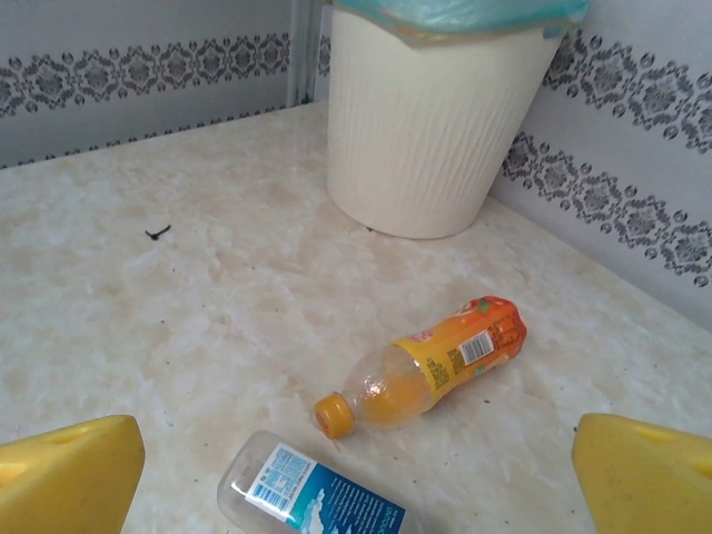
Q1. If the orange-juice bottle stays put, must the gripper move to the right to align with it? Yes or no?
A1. yes

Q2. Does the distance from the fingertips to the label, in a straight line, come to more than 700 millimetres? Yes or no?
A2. no

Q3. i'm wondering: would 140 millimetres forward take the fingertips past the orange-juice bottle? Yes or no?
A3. no

